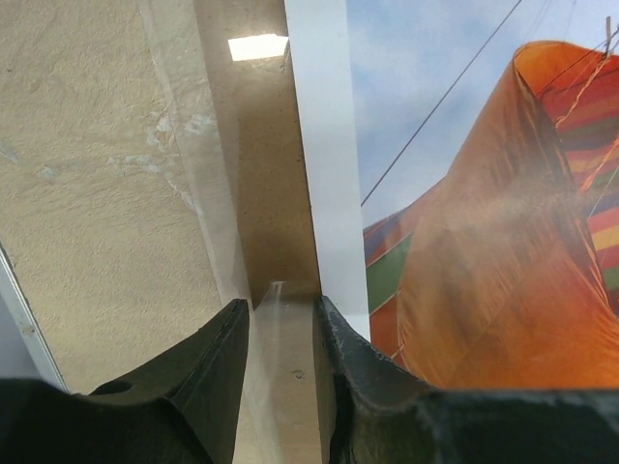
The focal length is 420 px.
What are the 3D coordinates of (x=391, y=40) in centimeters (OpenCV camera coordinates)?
(2.3, -5.3, 11.6)

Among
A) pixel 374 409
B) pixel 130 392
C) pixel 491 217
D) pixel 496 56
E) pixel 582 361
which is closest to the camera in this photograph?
pixel 374 409

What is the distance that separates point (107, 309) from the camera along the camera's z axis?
16.2 centimetres

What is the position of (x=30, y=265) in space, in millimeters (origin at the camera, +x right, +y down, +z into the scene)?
(-106, 13, 155)

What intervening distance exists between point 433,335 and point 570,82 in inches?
3.68

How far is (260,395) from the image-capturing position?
17.6cm

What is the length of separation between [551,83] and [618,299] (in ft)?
0.263

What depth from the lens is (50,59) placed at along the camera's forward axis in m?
0.124

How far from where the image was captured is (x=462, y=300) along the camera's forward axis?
148mm

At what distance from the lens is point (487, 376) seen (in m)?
0.163

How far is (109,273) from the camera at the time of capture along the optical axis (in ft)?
0.508

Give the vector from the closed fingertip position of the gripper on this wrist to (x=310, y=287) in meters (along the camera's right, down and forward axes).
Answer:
(0.010, -0.006, 0.003)

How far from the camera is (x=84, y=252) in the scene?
0.152 meters

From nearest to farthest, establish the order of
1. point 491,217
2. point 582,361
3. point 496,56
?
point 496,56 → point 491,217 → point 582,361

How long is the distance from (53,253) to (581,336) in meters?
0.196

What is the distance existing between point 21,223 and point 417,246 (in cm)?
14.1

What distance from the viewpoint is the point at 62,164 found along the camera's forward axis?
0.138 m

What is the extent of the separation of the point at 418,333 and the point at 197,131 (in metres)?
0.106

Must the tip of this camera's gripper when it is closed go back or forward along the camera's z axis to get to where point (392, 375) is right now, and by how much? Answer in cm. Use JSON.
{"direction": "back", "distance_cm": 6.9}

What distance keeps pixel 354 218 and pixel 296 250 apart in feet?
0.077

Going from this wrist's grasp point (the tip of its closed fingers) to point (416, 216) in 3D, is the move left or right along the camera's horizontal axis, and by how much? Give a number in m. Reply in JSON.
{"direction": "right", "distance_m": 0.045}

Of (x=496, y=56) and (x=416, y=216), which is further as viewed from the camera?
(x=416, y=216)

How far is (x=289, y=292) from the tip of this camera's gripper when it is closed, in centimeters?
0.7

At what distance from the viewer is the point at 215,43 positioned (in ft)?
0.394

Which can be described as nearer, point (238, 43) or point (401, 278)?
point (238, 43)

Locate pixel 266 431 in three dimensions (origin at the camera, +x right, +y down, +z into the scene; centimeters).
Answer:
(-1.9, 9.0, 18.5)
